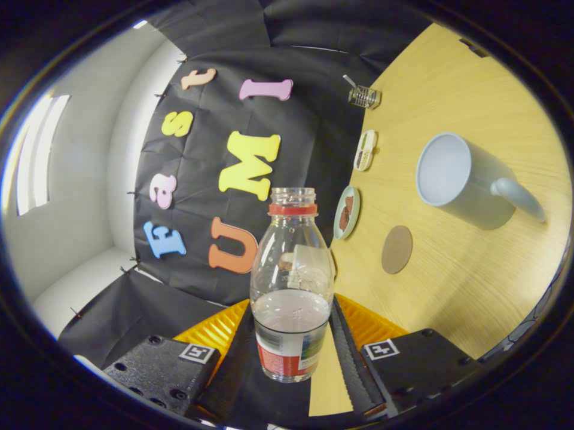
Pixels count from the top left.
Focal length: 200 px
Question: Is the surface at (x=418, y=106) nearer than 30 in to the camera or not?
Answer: yes

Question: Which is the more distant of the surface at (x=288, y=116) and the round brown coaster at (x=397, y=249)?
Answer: surface at (x=288, y=116)

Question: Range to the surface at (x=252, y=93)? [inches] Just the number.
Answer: 34.5

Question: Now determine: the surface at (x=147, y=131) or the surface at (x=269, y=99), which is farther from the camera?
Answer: surface at (x=147, y=131)

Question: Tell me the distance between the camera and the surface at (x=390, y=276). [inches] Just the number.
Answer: 12.9

